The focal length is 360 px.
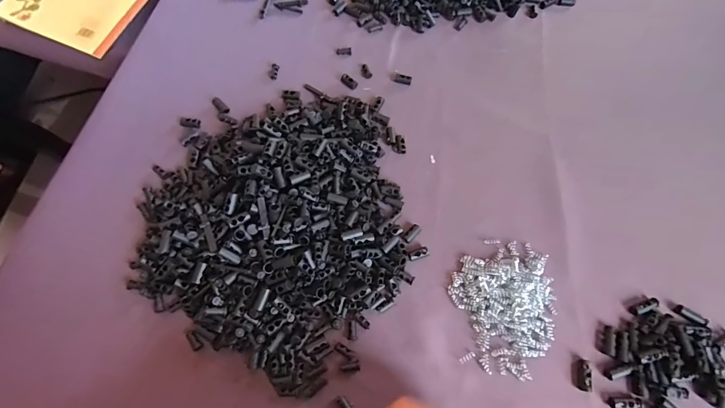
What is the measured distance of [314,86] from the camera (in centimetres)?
39.1

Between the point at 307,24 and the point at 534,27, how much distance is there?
0.27 metres

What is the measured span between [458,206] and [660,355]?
20.4 cm

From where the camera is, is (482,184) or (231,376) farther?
(482,184)

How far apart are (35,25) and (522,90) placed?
22.10 inches

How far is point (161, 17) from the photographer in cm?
40.9

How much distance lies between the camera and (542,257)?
0.33 meters

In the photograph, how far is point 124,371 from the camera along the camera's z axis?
0.30m

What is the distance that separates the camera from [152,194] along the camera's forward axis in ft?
1.09

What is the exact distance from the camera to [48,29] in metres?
0.42

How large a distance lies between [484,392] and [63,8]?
605mm

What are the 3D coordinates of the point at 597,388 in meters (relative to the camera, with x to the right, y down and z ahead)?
(0.193, 0.152, 0.298)

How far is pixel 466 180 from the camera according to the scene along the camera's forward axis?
1.172ft

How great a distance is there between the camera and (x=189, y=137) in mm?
358

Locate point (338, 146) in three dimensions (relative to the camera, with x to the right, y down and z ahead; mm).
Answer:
(-22, -55, 343)

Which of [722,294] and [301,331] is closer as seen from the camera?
[301,331]

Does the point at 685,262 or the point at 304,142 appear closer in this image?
the point at 304,142

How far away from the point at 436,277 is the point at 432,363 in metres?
0.07

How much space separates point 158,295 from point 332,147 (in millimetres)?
196

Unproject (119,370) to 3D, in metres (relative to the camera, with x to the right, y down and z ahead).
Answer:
(-0.201, 0.138, 0.300)

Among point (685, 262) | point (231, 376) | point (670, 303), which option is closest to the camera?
point (231, 376)

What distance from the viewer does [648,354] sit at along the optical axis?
300mm

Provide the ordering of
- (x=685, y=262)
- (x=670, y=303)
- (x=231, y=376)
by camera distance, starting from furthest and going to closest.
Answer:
(x=685, y=262) > (x=670, y=303) > (x=231, y=376)
